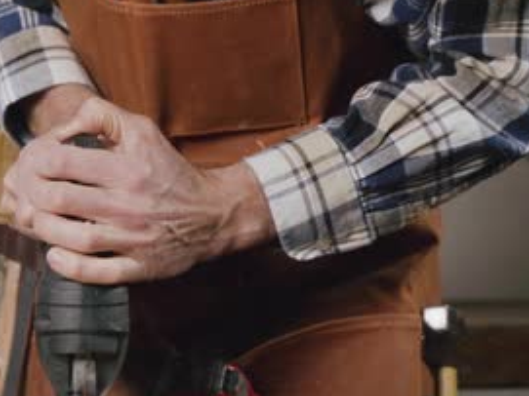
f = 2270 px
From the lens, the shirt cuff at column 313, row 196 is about 5 ft away.
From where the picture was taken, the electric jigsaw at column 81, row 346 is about 5 ft away.
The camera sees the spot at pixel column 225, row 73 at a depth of 6 ft.
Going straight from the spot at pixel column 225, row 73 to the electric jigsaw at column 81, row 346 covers 1 ft.
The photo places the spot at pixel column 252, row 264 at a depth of 6 ft.
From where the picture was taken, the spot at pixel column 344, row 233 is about 5 ft away.
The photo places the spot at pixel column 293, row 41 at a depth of 5 ft.
